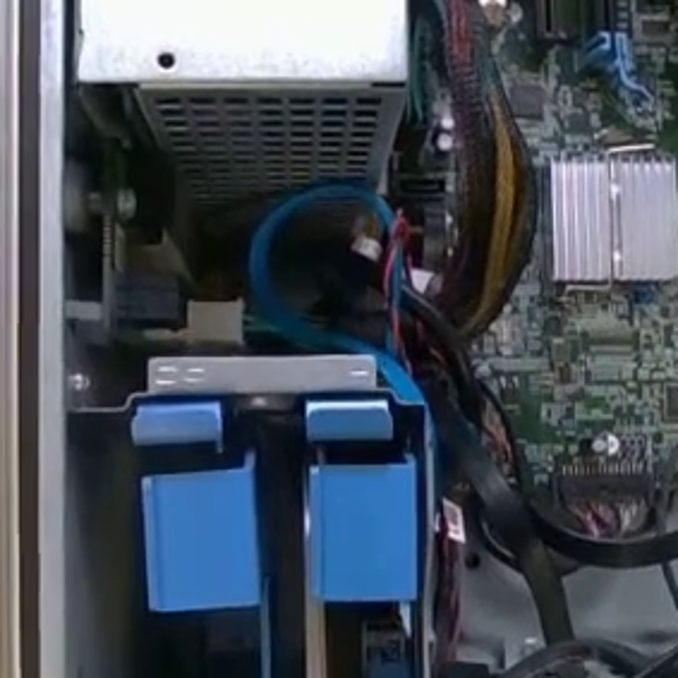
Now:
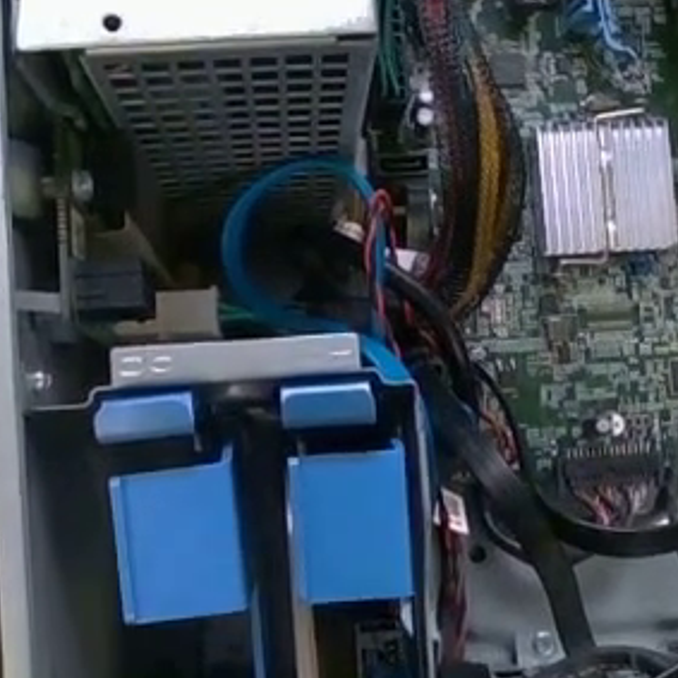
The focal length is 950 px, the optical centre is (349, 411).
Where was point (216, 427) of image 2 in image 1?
[240, 434]
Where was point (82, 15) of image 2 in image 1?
[138, 51]
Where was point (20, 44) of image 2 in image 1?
[81, 76]
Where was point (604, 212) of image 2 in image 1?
[611, 241]
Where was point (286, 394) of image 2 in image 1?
[310, 408]
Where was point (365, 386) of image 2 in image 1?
[383, 405]
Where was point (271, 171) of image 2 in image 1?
[300, 192]
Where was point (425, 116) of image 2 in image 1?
[445, 141]
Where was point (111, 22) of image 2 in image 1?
[165, 60]
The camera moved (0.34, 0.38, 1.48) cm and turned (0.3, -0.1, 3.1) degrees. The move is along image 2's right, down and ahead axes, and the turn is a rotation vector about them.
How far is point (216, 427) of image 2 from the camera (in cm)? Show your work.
Match in image 1: (240, 434)
Lens distortion: small
Without the rotation = (240, 434) rotated by (-0.3, 0.1, -3.1) degrees = (243, 445)
Disparity in x = 243 − 216 = 27 px
Pixels from centre = 243 − 349 = -106 px
Depth = (focal length × move right − pixels from centre × move ahead) / disparity = (950 × 0.34 − (-106) × 1.48) / 27 = (323 − (-156.88)) / 27 = 479.88 / 27 = 17.8 cm
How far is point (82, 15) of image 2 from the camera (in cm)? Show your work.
Match in image 1: (138, 51)
Lens distortion: small
Without the rotation = (138, 51) rotated by (-0.3, 0.1, -3.1) degrees = (121, 69)
Disparity in y = 69 − 15 = 54 px
Pixels from centre = 69 − 411 = -342 px
Depth = (focal length × move down − pixels from centre × move ahead) / disparity = (950 × 0.38 − (-342) × 1.48) / 54 = (361 − (-506.16)) / 54 = 867.16 / 54 = 16.1 cm
